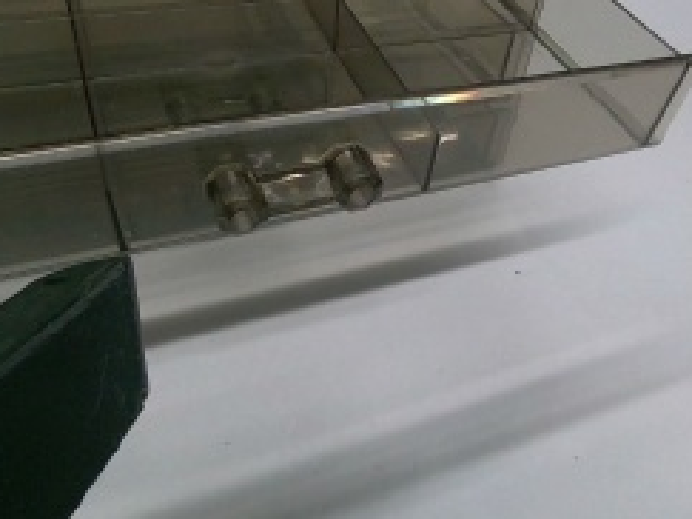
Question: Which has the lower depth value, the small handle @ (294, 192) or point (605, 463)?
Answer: the small handle @ (294, 192)

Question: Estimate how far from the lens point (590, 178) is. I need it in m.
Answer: 0.271 m

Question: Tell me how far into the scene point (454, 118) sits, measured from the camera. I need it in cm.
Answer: 14.1 cm

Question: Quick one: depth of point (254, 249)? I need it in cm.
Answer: 23.1 cm

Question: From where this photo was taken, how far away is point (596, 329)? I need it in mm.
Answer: 212 mm

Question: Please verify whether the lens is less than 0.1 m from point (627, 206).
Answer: no

